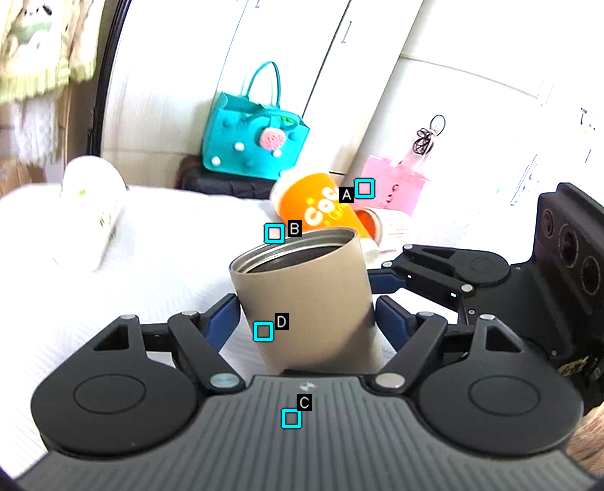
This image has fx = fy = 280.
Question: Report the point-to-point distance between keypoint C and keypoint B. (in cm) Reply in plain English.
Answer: It comes to 30.5 cm.

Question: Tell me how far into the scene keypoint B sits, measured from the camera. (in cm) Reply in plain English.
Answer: Its depth is about 34.7 cm.

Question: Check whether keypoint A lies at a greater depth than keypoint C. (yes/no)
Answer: Yes

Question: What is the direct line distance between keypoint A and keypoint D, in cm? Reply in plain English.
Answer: Looks like 104.3 cm.

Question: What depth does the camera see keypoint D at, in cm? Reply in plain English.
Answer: Estimated at 12.6 cm.

